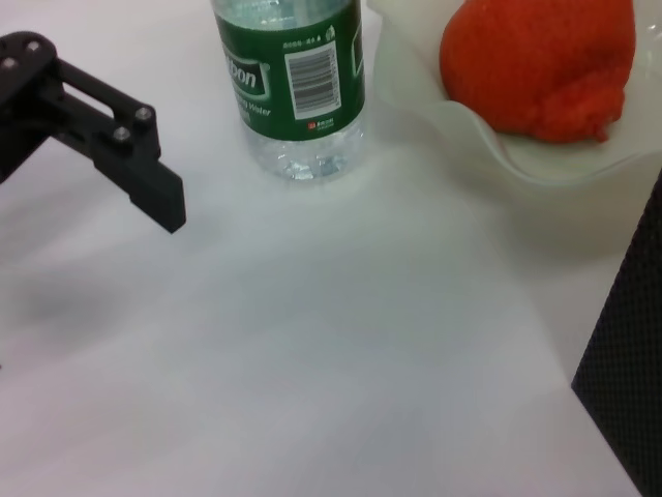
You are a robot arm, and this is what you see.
the bottle at <295, 84> z-depth ... 25.5 cm
sensor-to-spot at <551, 96> distance ... 28.2 cm
range the spot at <56, 234> to the spot at <181, 251> ... 6.2 cm
viewer distance to the spot at <355, 33> ... 25.5 cm
distant one of the spot at <386, 140>, the spot at <350, 318> ... The spot at <386, 140>
the spot at <524, 322> depth value ... 24.2 cm
